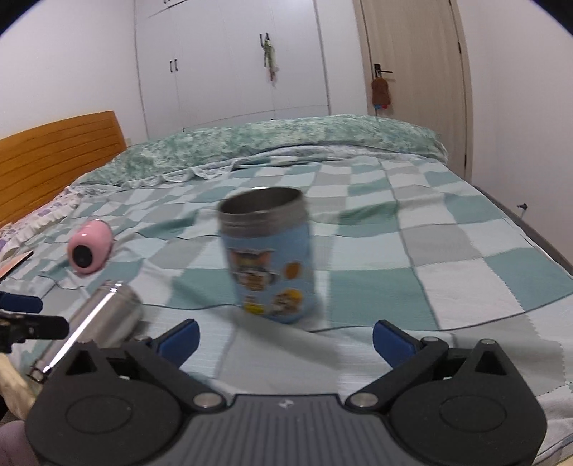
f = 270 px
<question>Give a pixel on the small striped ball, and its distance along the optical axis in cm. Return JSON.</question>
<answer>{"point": null, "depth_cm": null}</answer>
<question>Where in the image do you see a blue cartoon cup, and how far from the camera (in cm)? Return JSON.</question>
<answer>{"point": [270, 258], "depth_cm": 20.6}</answer>
